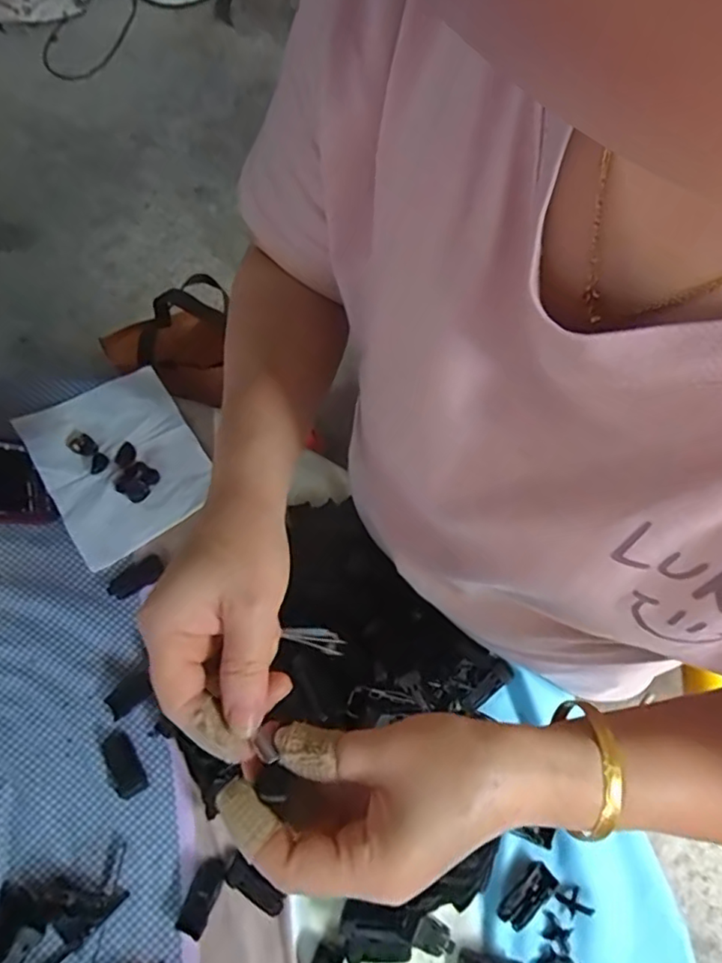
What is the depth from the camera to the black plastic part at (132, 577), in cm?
51.2
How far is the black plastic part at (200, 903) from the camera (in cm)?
44.0
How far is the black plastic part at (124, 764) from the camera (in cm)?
46.6
